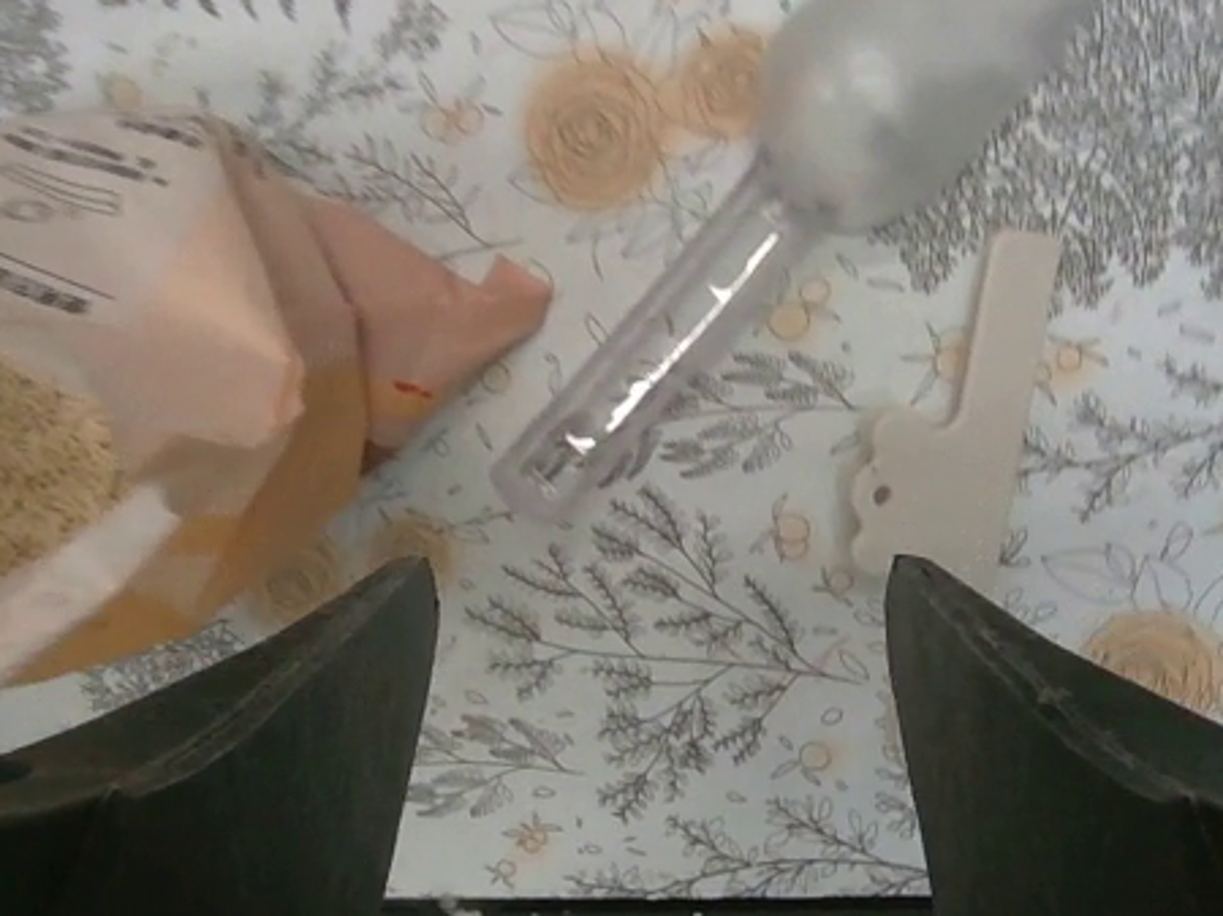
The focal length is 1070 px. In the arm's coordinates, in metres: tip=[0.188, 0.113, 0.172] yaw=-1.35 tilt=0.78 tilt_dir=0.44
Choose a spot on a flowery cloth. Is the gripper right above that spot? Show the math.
Flowery cloth: pixel (490, 4)
Where the gripper would land: (784, 450)
Gap right in the picture ≈ -0.087 m
Gap up in the picture ≈ 0.127 m
Picture right, in the arm's axes = (cos(yaw), sin(yaw)) = (cos(-1.35), sin(-1.35)) = (0.219, -0.976)
Picture up, in the arm's axes = (-sin(yaw), cos(yaw)) = (0.976, 0.219)
Move = gap right × picture right + gap up × picture up = -0.087 × (0.219, -0.976) + 0.127 × (0.976, 0.219) = (0.105, 0.113) m
New position = tip + move = (0.188, 0.113) + (0.105, 0.113) = (0.293, 0.226) m
Distance to move = √(0.105² + 0.113²) = 0.154 m
Lined up (within 0.02 m)? 0.154 ≥ 0.02, so no
